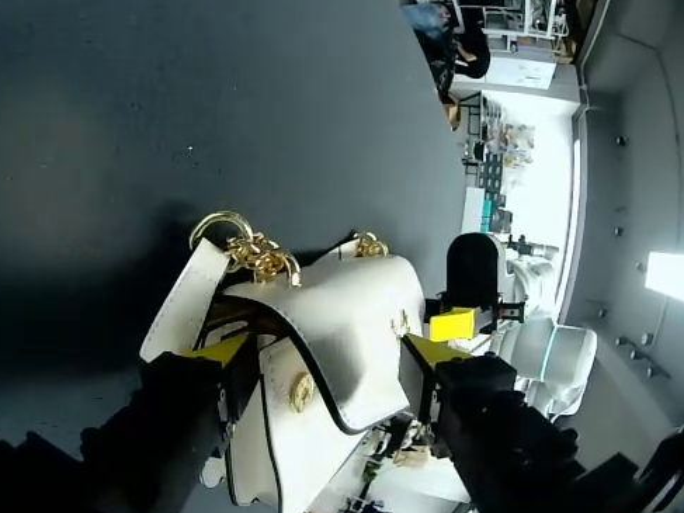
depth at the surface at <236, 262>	0.12 meters
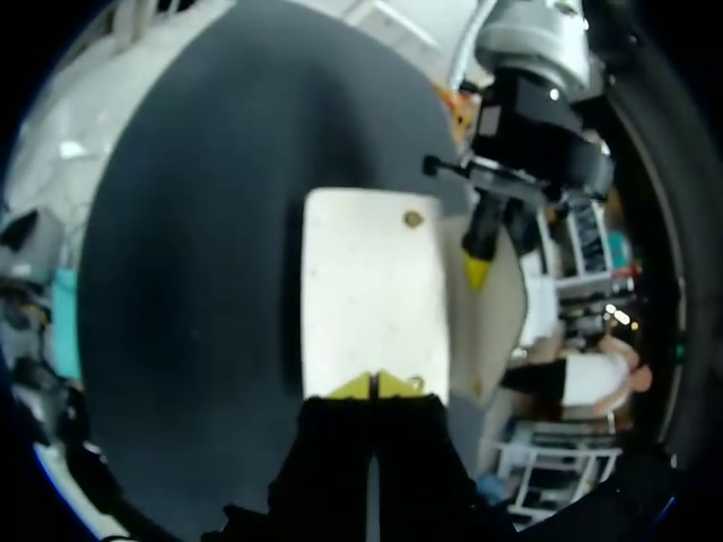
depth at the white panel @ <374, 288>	0.20 meters
